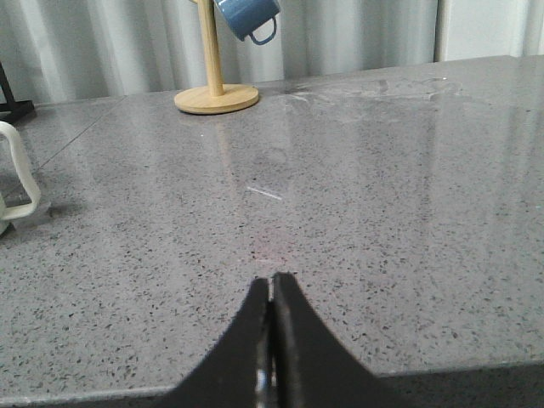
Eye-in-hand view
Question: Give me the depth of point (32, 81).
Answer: Roughly 71.9 centimeters from the viewpoint.

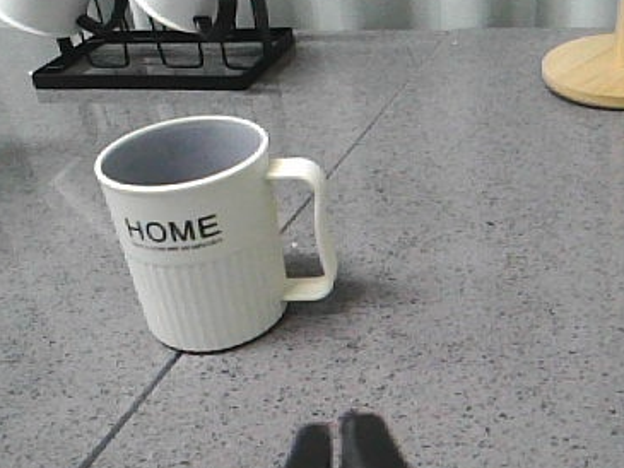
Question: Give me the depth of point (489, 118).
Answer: Roughly 60.2 centimeters from the viewpoint.

